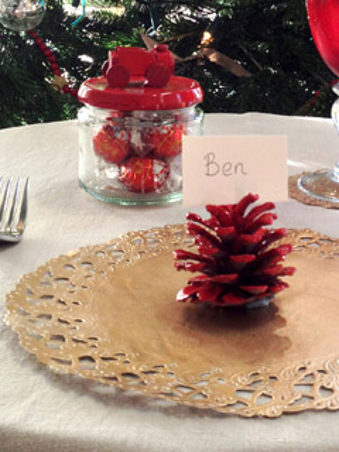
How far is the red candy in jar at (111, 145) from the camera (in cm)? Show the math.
Edge pixels: (109, 125), (109, 163)
Actual span ~ 3.7 cm
Span in pixels = 163 - 125 = 38 px
Focal length ~ 760 px
Depth = focal length * actual span / span in pixels = 760 * 3.7 / 38 = 74.0 cm
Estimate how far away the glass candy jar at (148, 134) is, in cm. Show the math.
Edge pixels: (140, 47), (140, 205)
Actual span ~ 15.4 cm
Span in pixels = 205 - 47 = 158 px
Depth = focal length * actual span / span in pixels = 760 * 15.4 / 158 = 74.1 cm
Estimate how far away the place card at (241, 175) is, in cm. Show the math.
Edge pixels: (182, 172), (288, 172)
Actual span ~ 8.7 cm
Span in pixels = 288 - 182 = 106 px
Depth = focal length * actual span / span in pixels = 760 * 8.7 / 106 = 62.4 cm
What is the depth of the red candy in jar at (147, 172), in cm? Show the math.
Edge pixels: (118, 175), (169, 175)
Actual span ~ 5.0 cm
Span in pixels = 169 - 118 = 51 px
Depth = focal length * actual span / span in pixels = 760 * 5.0 / 51 = 74.5 cm
